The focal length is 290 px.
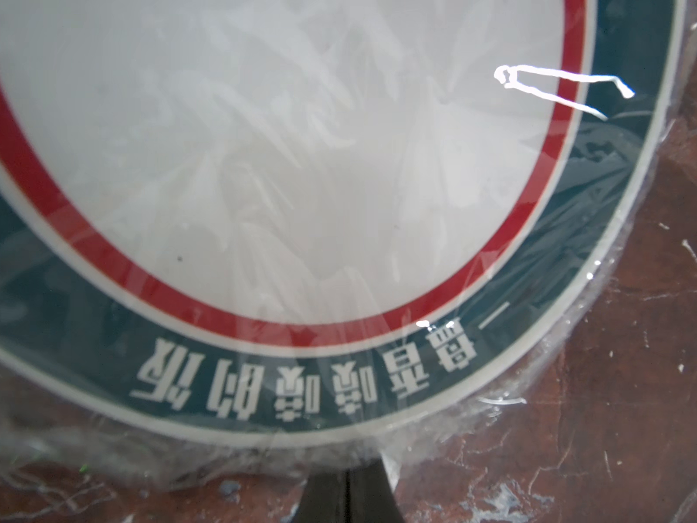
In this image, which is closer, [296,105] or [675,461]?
[296,105]

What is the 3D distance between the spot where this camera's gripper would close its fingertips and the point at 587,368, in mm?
101

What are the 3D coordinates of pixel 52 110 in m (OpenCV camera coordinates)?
(-0.058, -0.028, 0.057)

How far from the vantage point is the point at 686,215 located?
0.12m

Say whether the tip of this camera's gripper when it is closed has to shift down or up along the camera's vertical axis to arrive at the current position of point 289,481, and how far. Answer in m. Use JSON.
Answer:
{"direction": "down", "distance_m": 0.019}

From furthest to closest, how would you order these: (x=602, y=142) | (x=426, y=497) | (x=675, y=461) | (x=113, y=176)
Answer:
(x=675, y=461) > (x=426, y=497) > (x=602, y=142) > (x=113, y=176)

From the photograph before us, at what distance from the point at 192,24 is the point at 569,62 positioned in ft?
0.30

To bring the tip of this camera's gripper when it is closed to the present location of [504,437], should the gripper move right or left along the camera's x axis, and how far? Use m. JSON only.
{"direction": "right", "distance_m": 0.062}

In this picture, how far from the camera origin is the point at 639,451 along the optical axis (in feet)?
0.45

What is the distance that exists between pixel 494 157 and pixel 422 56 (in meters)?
0.03

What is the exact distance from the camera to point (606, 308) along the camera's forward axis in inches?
4.57

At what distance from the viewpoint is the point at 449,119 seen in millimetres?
74

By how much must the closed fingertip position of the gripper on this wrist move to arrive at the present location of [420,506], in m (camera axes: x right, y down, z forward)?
(0.028, 0.038, 0.018)

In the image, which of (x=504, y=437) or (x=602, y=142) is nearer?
(x=602, y=142)

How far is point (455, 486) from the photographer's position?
115mm

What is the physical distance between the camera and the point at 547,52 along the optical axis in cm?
7.4

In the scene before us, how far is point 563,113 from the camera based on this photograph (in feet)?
0.26

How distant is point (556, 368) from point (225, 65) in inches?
5.69

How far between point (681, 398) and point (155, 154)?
22.7 cm

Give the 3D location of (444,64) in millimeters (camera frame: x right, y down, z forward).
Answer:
(23, -45, 71)

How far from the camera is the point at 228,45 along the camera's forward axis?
6.2cm

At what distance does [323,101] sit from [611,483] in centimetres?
19.8

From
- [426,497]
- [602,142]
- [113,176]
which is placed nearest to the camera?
[113,176]

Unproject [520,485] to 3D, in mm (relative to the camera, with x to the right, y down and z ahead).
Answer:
(73, 89, 124)

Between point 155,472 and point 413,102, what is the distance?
0.399 ft

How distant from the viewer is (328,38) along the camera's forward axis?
6.6 cm

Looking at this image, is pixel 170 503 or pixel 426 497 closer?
pixel 170 503
